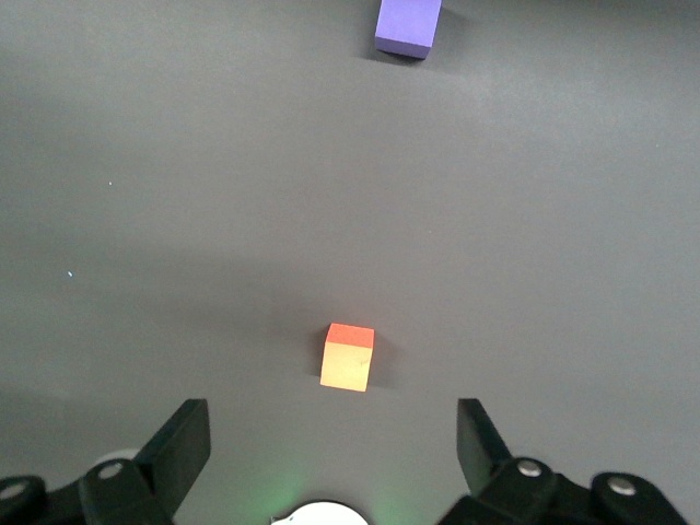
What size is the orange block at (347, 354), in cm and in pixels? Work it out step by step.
True size ~ 8.1 cm
Opposite edges: (342, 387), (352, 326)
Size in pixels = sqrt((352 - 342)**2 + (387 - 326)**2) = 62 px
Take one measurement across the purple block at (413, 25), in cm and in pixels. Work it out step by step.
True size ~ 5.9 cm
Opposite edges: (379, 19), (435, 30)
Size in pixels = sqrt((435 - 379)**2 + (30 - 19)**2) = 57 px
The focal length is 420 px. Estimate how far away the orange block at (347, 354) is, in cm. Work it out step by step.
Depth = focal length * true size / size in pixels = 420 * 8.1 / 62 = 54.9 cm
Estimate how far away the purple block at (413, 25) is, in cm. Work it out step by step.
Depth = focal length * true size / size in pixels = 420 * 5.9 / 57 = 43.5 cm
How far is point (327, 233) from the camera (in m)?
0.56
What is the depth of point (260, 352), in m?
0.60
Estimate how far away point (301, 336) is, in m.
0.59
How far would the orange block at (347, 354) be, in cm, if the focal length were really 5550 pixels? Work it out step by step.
Depth = focal length * true size / size in pixels = 5550 * 8.1 / 62 = 725.1 cm
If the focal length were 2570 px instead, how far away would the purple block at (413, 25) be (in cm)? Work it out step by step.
Depth = focal length * true size / size in pixels = 2570 * 5.9 / 57 = 266.0 cm
